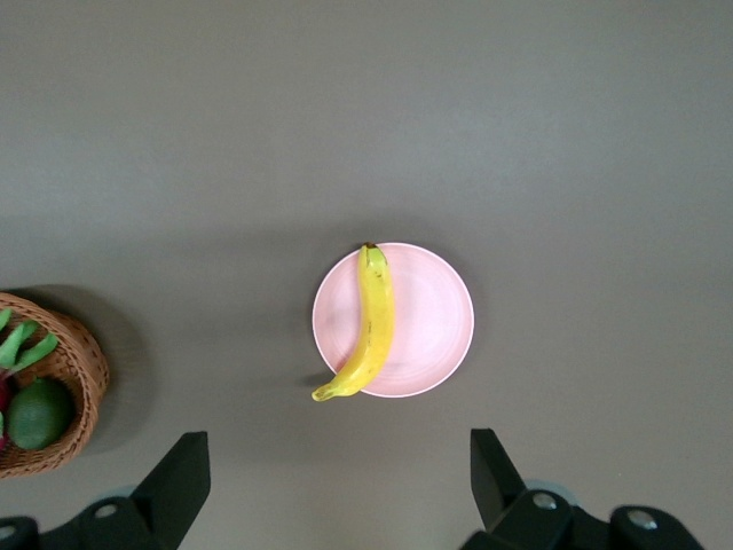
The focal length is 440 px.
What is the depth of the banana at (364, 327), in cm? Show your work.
Physical span ≈ 16.9 cm
Opposite edges: (342, 396), (386, 263)
Apparent span = √((386 − 342)² + (396 − 263)²) = 140 px
Depth = focal length × physical span / apparent span = 440 × 16.9 / 140 = 53.1 cm
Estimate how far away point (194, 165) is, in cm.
54.0
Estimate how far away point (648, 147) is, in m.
0.502
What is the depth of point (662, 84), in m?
0.488
